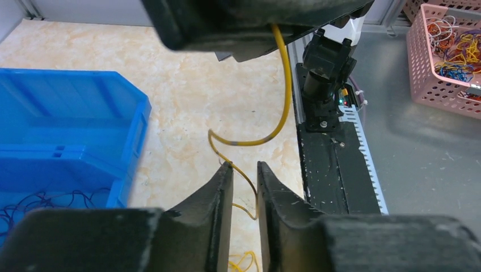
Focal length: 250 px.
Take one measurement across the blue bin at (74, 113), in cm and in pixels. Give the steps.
Actual size ≈ 18.7 cm
Opposite edges: (75, 71), (75, 189)
Size in the image = 189 − 71 = 118 px
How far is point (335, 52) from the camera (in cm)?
40.1
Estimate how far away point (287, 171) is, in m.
0.436
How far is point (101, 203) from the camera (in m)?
0.380
